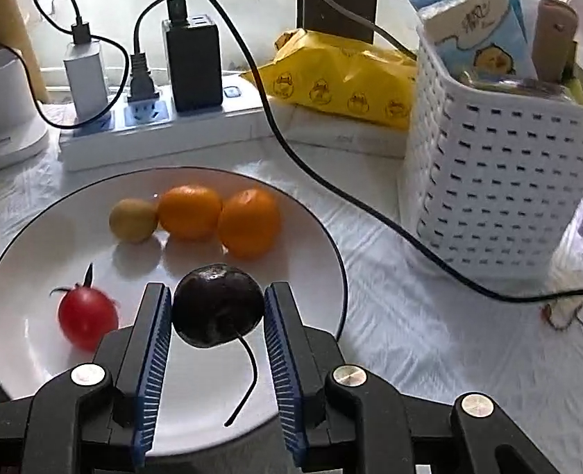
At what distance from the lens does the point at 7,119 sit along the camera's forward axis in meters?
0.304

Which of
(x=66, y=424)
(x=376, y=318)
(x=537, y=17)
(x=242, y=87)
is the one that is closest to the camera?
(x=66, y=424)

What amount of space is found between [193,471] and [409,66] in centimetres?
29.1

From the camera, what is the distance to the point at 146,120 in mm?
297

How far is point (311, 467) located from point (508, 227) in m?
0.180

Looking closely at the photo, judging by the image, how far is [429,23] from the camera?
17.2cm

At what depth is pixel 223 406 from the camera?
17.1cm

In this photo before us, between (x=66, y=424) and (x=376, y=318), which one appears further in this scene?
(x=376, y=318)

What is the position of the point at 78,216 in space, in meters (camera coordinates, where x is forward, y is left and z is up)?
(0.230, 0.125, 0.010)

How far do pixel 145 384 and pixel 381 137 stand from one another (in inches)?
10.46

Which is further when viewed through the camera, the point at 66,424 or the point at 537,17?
the point at 537,17

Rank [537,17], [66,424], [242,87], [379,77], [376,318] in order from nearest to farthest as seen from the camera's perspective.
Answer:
1. [66,424]
2. [537,17]
3. [376,318]
4. [379,77]
5. [242,87]

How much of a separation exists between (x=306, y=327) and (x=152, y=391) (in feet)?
0.131

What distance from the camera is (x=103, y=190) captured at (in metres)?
0.240

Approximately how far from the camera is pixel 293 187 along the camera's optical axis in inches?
11.38

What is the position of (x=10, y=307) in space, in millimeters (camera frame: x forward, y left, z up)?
(179, 138, -40)

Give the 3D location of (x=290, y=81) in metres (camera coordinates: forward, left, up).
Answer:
(0.301, -0.001, 0.114)

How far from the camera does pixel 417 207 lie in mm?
232

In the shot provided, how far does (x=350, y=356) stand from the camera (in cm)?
20.1

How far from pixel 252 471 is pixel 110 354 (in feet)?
0.350

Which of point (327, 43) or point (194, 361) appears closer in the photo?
point (194, 361)

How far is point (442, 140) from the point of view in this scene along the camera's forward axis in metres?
0.186

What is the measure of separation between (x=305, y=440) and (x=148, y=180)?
0.211m
